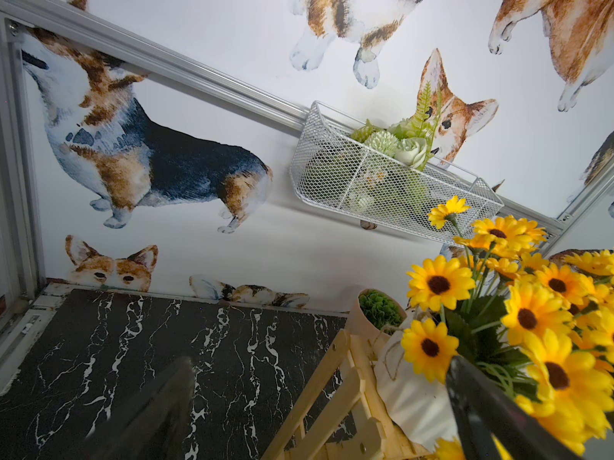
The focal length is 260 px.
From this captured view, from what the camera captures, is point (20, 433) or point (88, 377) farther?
point (88, 377)

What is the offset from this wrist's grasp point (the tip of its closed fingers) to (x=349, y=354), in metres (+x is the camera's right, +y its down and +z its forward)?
(0.036, 0.064, 0.153)

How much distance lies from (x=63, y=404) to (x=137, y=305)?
170 mm

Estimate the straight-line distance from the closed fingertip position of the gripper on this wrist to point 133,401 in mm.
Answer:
57

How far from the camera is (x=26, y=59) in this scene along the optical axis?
0.341 meters

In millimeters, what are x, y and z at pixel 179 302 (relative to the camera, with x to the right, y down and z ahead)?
(-264, 141, 557)

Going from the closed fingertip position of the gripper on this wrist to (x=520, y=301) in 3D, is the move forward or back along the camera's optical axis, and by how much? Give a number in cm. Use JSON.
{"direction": "forward", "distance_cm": 4.6}

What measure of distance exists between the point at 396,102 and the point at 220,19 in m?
0.309

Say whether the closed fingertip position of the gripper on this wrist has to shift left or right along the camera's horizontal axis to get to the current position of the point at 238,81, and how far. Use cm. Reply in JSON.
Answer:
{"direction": "left", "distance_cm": 10.7}

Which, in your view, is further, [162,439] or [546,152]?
[546,152]

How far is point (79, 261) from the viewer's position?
498mm

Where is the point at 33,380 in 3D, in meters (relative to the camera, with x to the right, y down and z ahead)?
(-0.376, 0.195, 0.381)

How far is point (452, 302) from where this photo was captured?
14.1 cm

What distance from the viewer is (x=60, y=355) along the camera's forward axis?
1.360 ft

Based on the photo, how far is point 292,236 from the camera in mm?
563

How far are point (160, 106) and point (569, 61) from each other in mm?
760

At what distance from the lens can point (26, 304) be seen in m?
0.470

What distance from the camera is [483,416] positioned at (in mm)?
75

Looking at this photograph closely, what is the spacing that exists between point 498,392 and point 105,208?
0.554 m

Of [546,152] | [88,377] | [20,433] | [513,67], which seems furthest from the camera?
[546,152]

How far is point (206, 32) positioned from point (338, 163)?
9.78 inches

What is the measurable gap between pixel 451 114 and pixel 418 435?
0.512m

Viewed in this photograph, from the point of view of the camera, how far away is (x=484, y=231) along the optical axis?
0.610ft

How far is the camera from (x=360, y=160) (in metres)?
0.361

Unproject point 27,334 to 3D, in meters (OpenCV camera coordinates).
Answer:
(-0.432, 0.152, 0.427)

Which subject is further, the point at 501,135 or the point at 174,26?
the point at 501,135

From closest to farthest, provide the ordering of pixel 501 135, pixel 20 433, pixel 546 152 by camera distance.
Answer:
pixel 20 433
pixel 501 135
pixel 546 152
